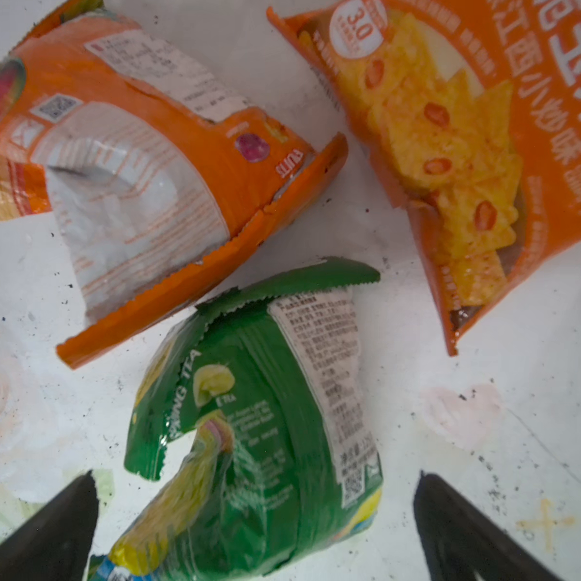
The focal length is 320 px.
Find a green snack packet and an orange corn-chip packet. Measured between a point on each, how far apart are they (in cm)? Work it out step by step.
Green snack packet: pixel (253, 418), depth ≈ 9.2 cm
Orange corn-chip packet: pixel (505, 131), depth ≈ 11.2 cm
Offset in the image plane ≈ 12.3 cm
Depth offset = 11.2 - 9.2 = 2.0 cm
Total distance = sqrt(offset in the image plane^2 + depth offset^2) = sqrt(12.3^2 + 2.0^2) = 12.5 cm
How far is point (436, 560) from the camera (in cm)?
8.2
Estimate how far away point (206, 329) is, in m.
0.108
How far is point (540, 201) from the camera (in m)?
0.111
